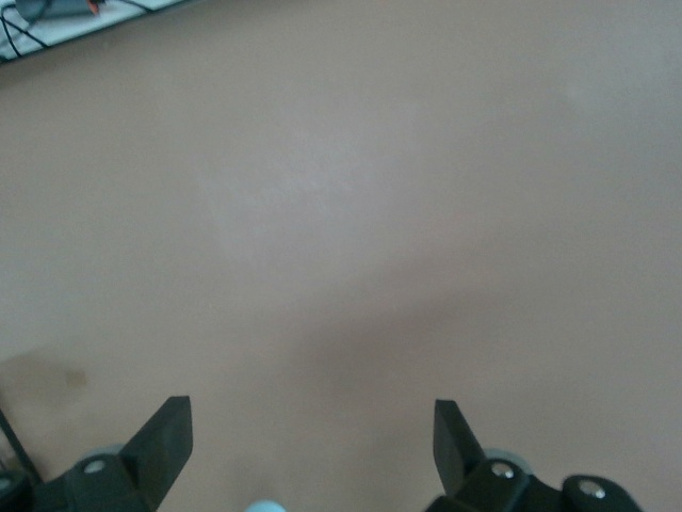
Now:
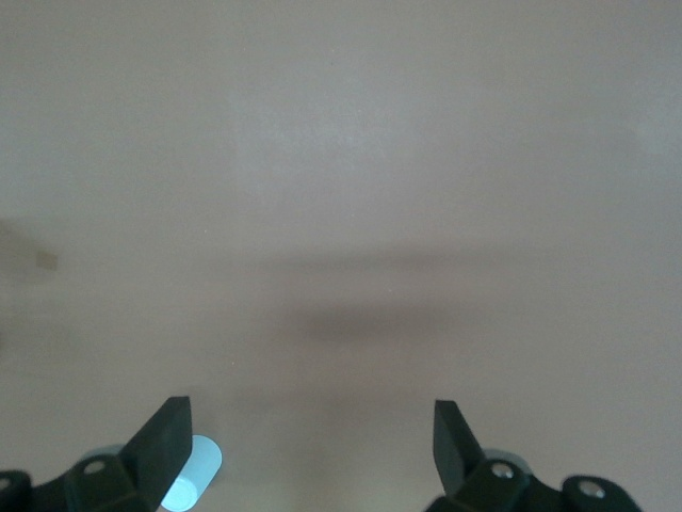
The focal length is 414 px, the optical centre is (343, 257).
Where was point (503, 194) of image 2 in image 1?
[468, 188]
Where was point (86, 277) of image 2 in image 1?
[116, 382]
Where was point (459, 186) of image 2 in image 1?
[426, 193]
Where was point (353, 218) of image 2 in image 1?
[339, 252]
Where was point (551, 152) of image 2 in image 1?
[498, 136]
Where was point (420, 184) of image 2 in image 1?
[389, 202]
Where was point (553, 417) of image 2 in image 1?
[590, 379]
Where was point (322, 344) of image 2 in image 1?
[348, 377]
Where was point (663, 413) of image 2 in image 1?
out of view
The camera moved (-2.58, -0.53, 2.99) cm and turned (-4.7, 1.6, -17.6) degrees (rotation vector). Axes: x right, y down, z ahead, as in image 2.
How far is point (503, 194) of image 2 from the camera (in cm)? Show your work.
In image 1: (468, 188)
Lens distortion: small
With the camera's turn undone = (468, 188) rotated by (4.7, -1.6, 17.6) degrees = (477, 194)
Disparity in x = 477 - 503 = -26 px
Pixels from centre = 477 - 343 = 134 px
Depth = (focal length * move right - pixels from centre * move ahead) / disparity = (414 * (-2.58) - 134 * 2.99) / (-26) = (-1068.12 - 400.66) / (-26) = -1468.78 / (-26) = 56.5 cm
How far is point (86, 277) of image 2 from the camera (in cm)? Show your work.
In image 1: (116, 382)
Lens distortion: small
With the camera's turn undone = (116, 382) rotated by (4.7, -1.6, 17.6) degrees = (82, 272)
Disparity in y = 272 - 277 = -5 px, too small to triangulate
Depth: about 59.0 cm
